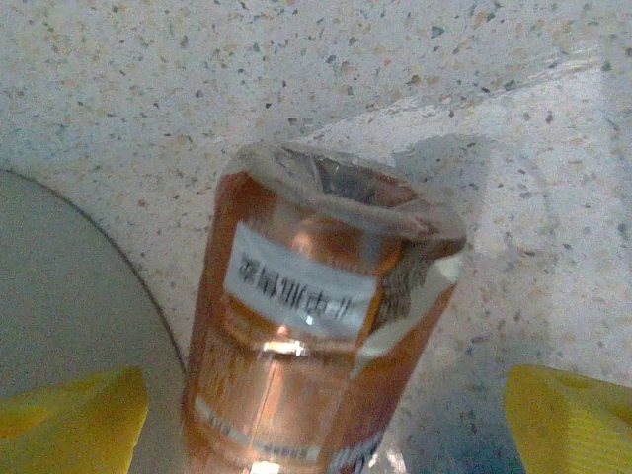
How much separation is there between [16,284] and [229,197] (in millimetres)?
85

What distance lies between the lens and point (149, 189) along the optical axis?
5.82 inches

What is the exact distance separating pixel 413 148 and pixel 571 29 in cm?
5.1

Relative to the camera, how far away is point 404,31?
0.114 meters

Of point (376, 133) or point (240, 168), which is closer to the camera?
point (240, 168)

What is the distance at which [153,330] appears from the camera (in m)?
0.149

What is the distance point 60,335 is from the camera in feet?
0.379

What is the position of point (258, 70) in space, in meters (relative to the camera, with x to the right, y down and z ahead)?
(-0.020, -0.057, 0.128)

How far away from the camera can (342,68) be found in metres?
0.121

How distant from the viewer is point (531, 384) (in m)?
0.082

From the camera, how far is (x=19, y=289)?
0.368ft

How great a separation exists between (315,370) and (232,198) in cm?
3.6

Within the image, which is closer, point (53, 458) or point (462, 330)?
point (53, 458)

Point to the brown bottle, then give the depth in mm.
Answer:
(306, 336), 70 mm

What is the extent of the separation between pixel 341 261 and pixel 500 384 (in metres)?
0.091

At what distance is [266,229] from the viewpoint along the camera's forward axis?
66mm

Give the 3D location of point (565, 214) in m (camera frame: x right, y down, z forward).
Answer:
(0.071, -0.008, 0.110)

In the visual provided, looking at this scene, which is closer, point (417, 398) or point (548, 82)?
point (548, 82)
